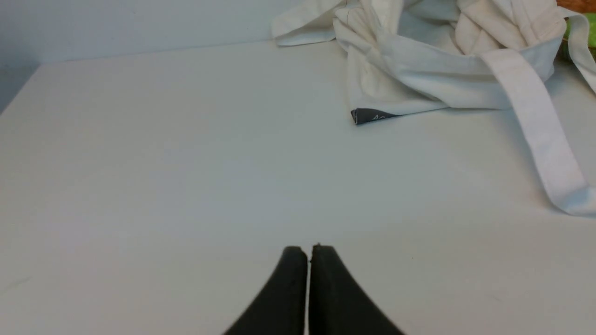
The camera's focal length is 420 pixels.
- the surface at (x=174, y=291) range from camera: 277 mm
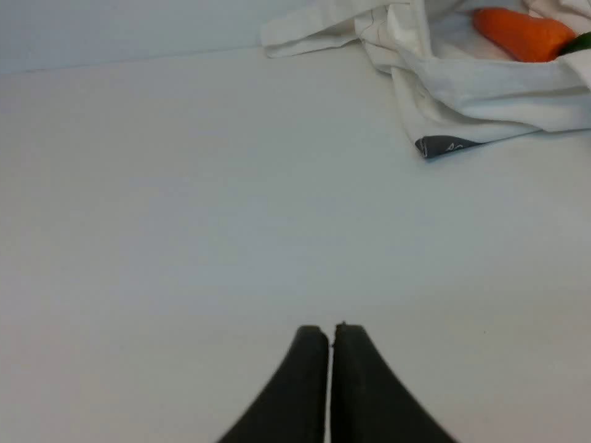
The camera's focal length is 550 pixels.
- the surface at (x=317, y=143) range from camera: 426 mm
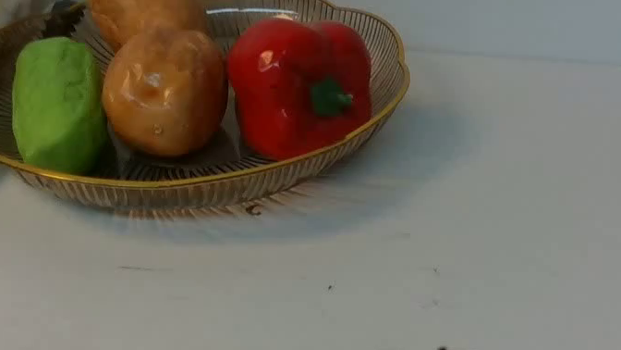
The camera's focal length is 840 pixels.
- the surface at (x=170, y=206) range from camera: 422 mm
